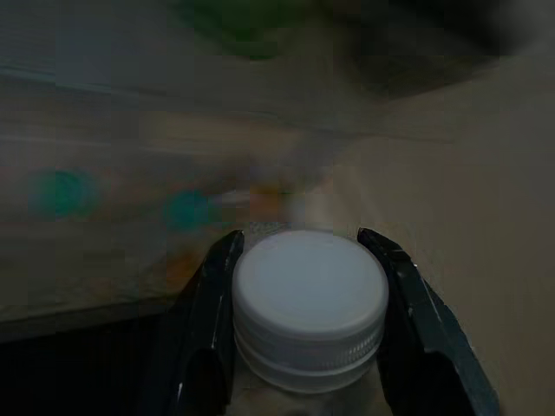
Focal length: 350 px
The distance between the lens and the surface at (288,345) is 67 mm.
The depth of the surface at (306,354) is 68 mm.
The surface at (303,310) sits 70 mm from the camera.
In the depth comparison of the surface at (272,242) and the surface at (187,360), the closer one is the surface at (187,360).
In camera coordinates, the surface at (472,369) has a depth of 65 mm.
